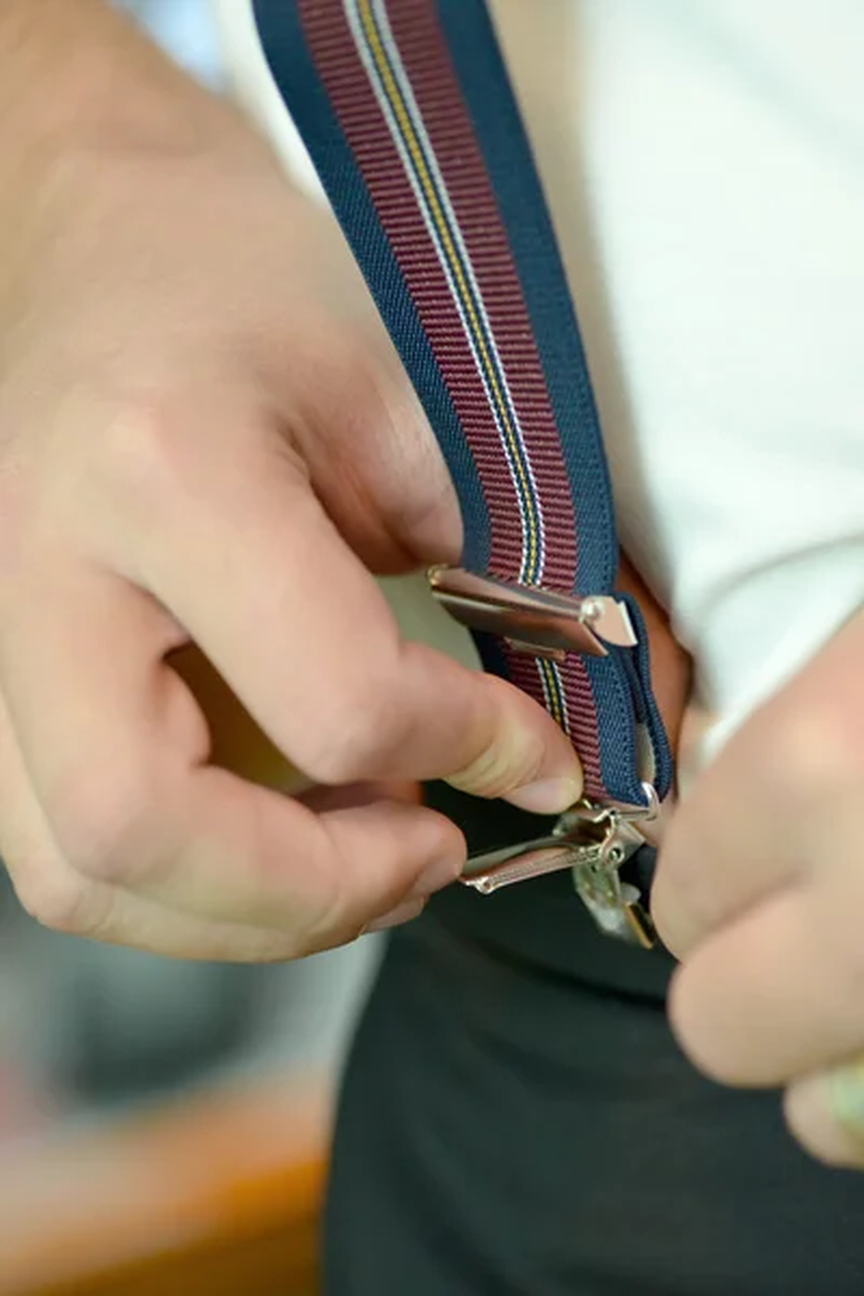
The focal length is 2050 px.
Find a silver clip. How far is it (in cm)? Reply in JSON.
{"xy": [534, 614], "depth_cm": 36.2}
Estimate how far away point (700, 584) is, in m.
0.357
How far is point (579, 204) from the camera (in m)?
0.348
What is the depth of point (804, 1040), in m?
0.311
